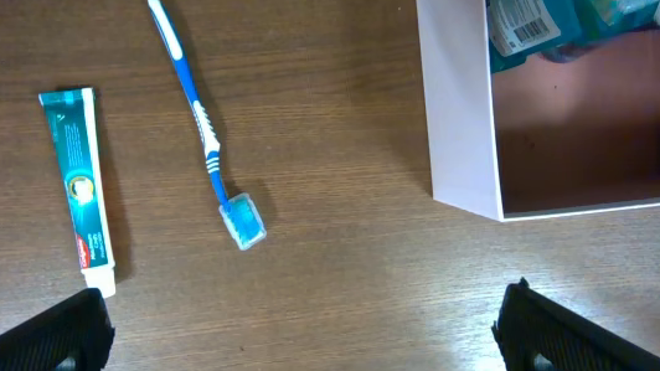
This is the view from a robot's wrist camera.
To list the toothbrush @ (238,212) ahead of the toothpaste tube @ (67,104) when naming things across the image from one edge to the other, which edge, right or left, do you begin at? Answer: right
Suppose the image is rotated 180 degrees. Which of the toothpaste tube @ (67,104) or the toothbrush @ (238,212) would end up nearer the bottom edge? Answer: the toothpaste tube
Wiping the photo from its right edge toward its left edge, which gets reached sooner, the toothbrush @ (238,212) or the toothpaste tube @ (67,104)? Answer: the toothbrush
Turn the image a quarter turn counterclockwise. Which of the toothpaste tube @ (67,104) or the toothbrush @ (238,212) would then be further right? Answer: the toothbrush
